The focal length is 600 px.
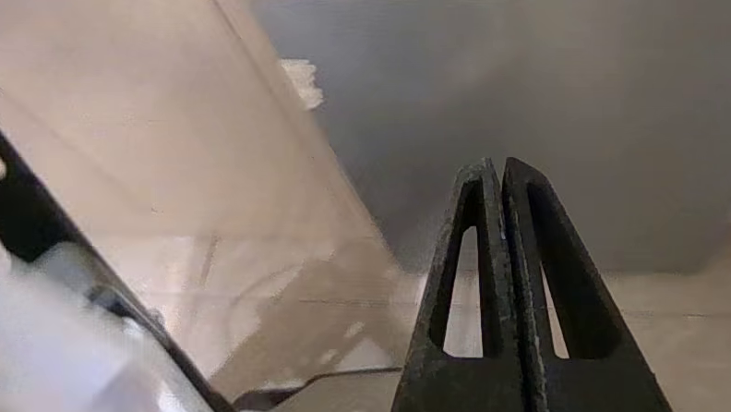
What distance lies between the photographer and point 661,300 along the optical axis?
3.562ft

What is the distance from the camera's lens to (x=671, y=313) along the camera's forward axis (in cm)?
107.2

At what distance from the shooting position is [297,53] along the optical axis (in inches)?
26.27

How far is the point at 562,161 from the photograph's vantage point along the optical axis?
0.797m

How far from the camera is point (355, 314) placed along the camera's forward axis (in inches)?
50.28

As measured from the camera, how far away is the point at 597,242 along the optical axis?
3.268 feet
